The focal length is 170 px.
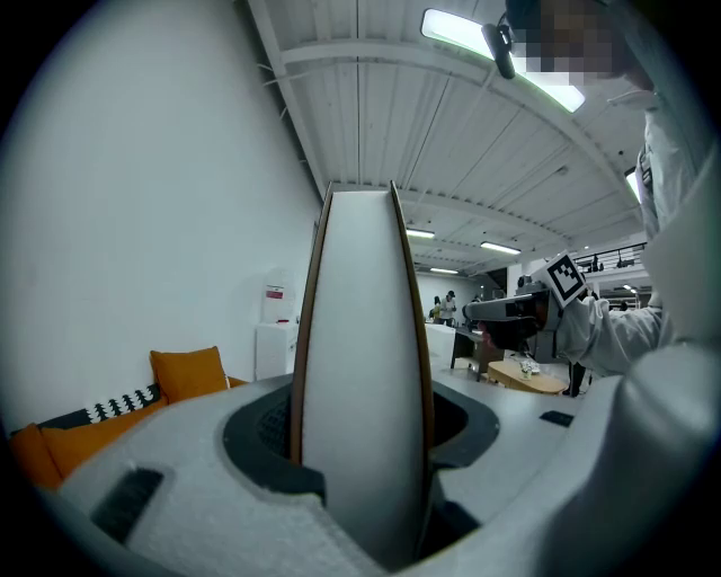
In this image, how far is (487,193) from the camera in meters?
2.049

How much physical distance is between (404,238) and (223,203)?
3.983 ft

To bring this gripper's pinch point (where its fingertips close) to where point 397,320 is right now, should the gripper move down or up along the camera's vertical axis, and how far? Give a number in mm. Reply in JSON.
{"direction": "up", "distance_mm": 36}

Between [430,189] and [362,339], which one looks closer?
[362,339]

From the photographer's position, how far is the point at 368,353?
78 mm

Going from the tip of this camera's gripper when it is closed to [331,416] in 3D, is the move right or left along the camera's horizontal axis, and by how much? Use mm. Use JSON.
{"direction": "left", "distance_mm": 20}

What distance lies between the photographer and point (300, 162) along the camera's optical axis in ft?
5.832

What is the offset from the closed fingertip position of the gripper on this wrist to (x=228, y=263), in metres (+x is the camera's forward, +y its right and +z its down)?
(0.832, -0.859, -0.207)

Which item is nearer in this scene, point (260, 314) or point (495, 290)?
point (260, 314)

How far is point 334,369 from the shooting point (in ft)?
0.247

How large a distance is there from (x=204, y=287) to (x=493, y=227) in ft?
14.976

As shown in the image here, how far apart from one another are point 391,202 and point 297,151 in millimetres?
2309

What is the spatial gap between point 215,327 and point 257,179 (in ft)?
3.674

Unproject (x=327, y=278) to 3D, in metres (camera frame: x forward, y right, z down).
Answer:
(0.096, -0.018, -0.004)

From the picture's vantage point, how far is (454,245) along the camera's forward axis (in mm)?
4230

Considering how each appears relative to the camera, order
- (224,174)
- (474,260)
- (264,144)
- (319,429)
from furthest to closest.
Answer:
(474,260)
(264,144)
(224,174)
(319,429)

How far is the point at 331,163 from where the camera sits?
200.1 centimetres

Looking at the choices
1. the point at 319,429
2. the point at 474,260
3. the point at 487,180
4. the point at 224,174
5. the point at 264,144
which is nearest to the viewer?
the point at 319,429

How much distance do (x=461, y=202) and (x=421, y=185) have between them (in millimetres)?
755

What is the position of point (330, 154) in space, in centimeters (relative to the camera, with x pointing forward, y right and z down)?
(182.7, -36.2, -167.3)

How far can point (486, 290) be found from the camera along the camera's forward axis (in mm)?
5181

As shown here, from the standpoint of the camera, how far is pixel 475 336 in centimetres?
227.7

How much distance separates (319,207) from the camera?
2.876 metres

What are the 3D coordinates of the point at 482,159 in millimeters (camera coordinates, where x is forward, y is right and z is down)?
(1483, 1477, -1526)

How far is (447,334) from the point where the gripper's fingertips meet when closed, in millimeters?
3810

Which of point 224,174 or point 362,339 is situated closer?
point 362,339

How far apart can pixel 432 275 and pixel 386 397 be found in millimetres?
5745
